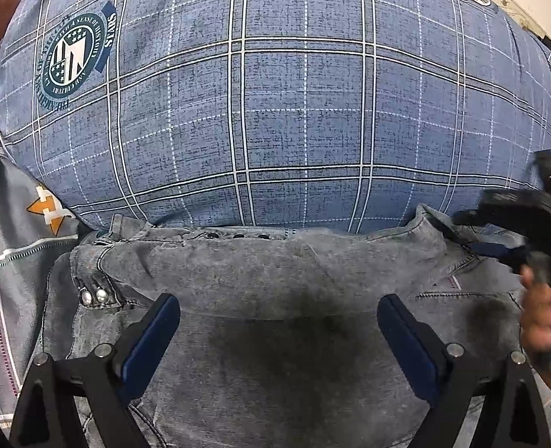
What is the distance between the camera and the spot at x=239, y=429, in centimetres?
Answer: 15.7 centimetres
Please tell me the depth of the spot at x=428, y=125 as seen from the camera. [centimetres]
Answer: 27.5 centimetres
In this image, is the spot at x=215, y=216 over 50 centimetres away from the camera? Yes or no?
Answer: no
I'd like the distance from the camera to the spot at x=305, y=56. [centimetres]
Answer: 23.5 centimetres
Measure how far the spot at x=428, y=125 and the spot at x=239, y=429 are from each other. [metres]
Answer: 0.398 metres
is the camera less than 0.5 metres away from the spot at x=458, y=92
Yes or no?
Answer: yes
